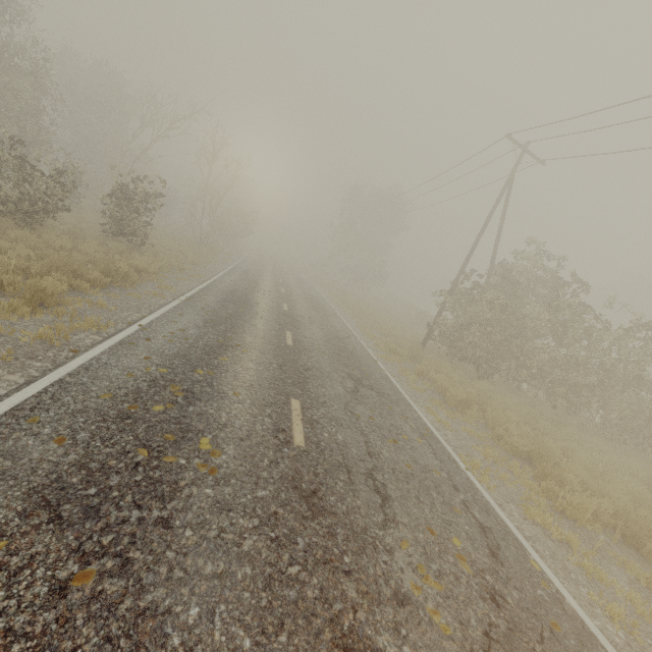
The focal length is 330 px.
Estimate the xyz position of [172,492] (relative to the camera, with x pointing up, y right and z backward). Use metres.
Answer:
(-1.73, -1.59, -3.39)

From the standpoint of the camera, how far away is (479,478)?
647 centimetres

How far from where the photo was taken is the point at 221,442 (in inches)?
174

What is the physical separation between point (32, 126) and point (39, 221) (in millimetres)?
13058

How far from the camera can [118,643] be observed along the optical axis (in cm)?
214

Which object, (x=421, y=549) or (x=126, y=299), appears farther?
(x=126, y=299)

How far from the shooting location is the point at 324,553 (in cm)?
333

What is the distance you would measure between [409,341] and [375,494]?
14.6 m

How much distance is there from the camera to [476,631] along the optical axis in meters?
3.16

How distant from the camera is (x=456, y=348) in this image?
16.4 meters

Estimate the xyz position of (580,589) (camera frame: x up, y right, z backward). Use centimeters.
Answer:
(-376, 362, -465)

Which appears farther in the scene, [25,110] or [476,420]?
[25,110]

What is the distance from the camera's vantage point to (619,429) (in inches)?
526

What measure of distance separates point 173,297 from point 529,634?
11184 millimetres

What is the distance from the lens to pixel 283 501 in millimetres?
3797

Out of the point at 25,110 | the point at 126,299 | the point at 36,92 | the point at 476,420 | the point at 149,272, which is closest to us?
the point at 126,299

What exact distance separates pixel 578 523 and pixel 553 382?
330 inches

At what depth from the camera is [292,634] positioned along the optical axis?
254 centimetres

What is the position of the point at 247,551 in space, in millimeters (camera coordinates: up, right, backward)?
(-2113, -739, -3053)

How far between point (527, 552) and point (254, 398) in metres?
4.80

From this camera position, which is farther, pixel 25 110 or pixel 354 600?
pixel 25 110

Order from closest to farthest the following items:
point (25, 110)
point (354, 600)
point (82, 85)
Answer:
1. point (354, 600)
2. point (25, 110)
3. point (82, 85)
